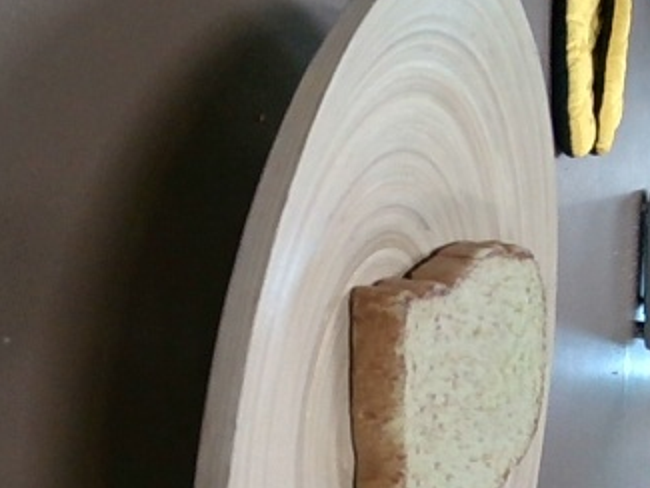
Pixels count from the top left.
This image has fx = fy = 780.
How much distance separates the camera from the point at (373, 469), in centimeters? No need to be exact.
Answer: 24 cm
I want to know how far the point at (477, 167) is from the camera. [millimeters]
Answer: 305 mm
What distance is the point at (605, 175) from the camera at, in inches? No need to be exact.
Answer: 34 in
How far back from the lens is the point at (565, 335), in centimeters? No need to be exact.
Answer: 69 cm
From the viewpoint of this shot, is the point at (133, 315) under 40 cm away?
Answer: yes
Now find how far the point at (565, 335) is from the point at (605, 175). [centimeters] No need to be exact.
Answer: 25 cm
